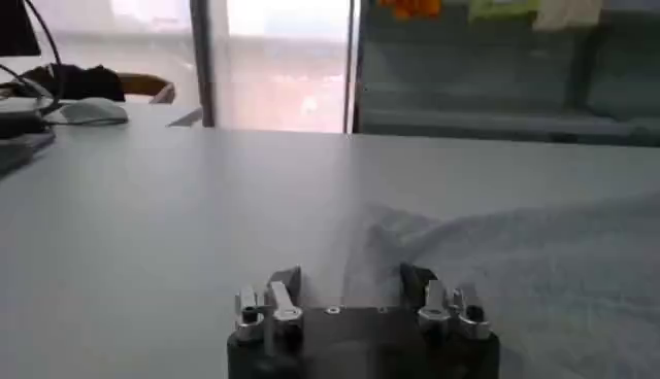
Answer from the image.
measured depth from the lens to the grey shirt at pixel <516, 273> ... 24.0 centimetres
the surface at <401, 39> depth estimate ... 135.4 centimetres
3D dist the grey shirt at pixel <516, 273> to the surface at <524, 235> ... 6.7 centimetres
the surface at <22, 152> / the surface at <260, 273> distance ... 38.2 centimetres
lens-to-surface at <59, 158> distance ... 42.7 centimetres
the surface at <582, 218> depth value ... 32.3 centimetres
